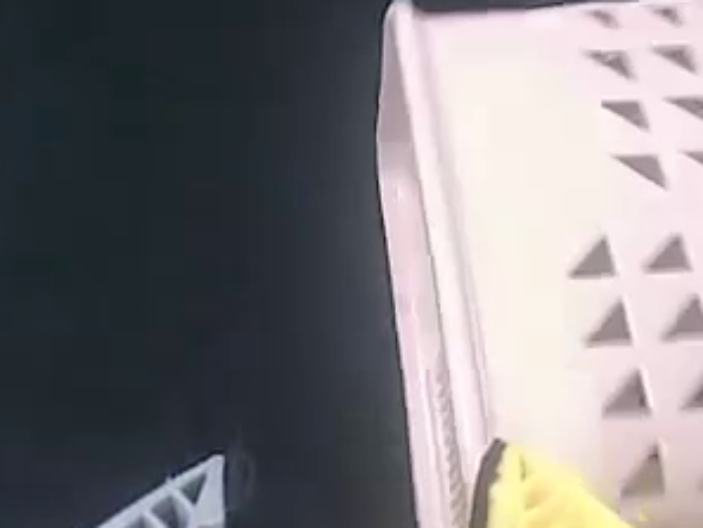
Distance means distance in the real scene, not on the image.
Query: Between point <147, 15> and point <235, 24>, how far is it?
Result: roughly 2.8 centimeters
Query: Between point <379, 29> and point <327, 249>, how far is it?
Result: roughly 8.6 centimeters
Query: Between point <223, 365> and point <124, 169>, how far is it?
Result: roughly 7.2 centimeters
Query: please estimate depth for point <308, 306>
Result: About 28.5 centimeters.
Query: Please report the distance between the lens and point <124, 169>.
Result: Approximately 31.1 centimeters.
